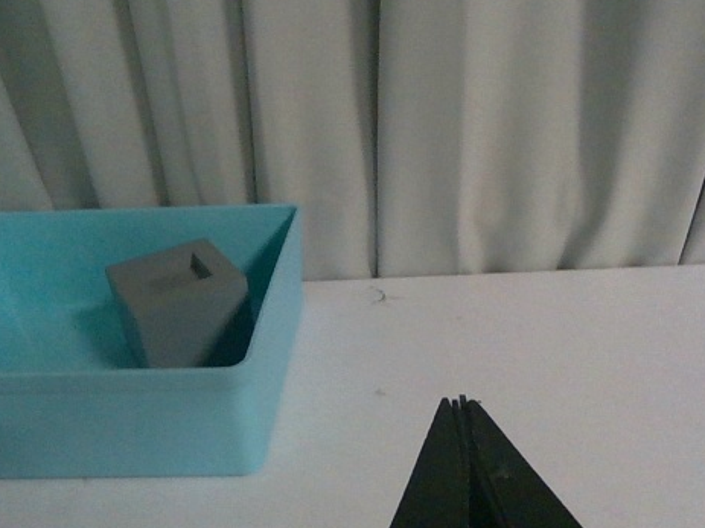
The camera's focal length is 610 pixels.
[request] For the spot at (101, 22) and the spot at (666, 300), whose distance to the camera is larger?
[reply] spot at (666, 300)
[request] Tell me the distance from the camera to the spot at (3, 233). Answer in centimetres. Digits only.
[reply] 58.0
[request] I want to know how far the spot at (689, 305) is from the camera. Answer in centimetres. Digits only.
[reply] 56.1
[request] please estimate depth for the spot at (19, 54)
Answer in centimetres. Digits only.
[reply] 52.6
